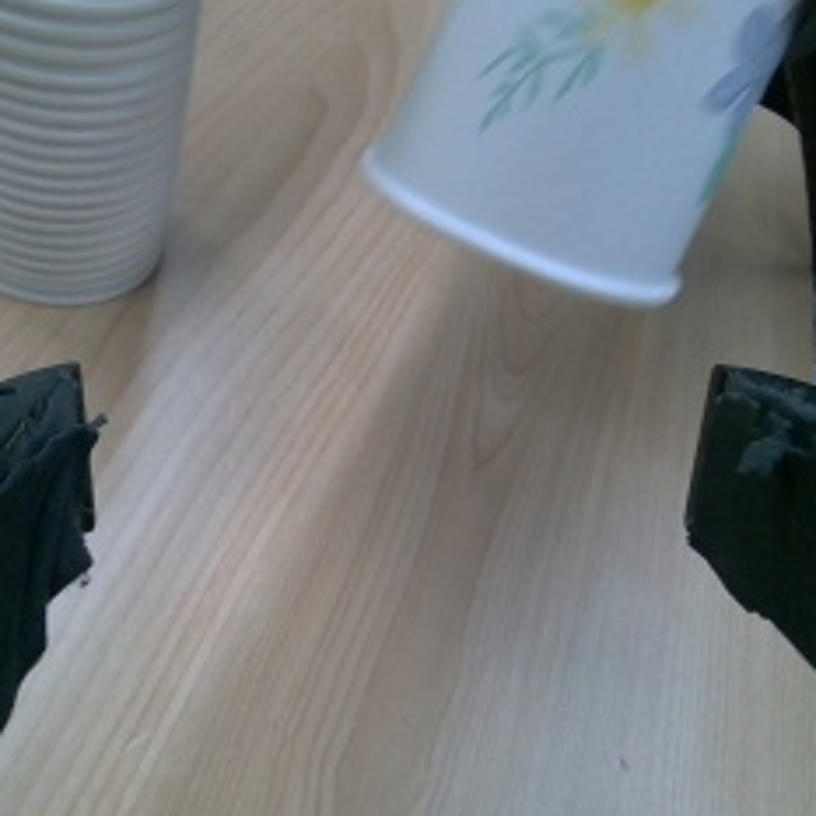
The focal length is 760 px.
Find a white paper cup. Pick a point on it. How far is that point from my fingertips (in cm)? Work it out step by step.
Where the fingertips would meet: at (382, 409), depth ~ 11.2 cm
White paper cup: at (555, 145), depth ~ 13.0 cm
Forward = object depth - fingertip depth = 13.0 - 11.2 = 1.8 cm
Right of the fingertips ~ 3.1 cm
Down from the fingertips ~ -4.5 cm
Straight-line distance = sqrt(forward**2 + right**2 + down**2) = sqrt(1.8**2 + 3.1**2 + (-4.5)**2) = 5.8 cm
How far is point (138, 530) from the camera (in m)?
0.208
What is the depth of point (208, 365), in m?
0.245
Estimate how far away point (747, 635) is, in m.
0.240
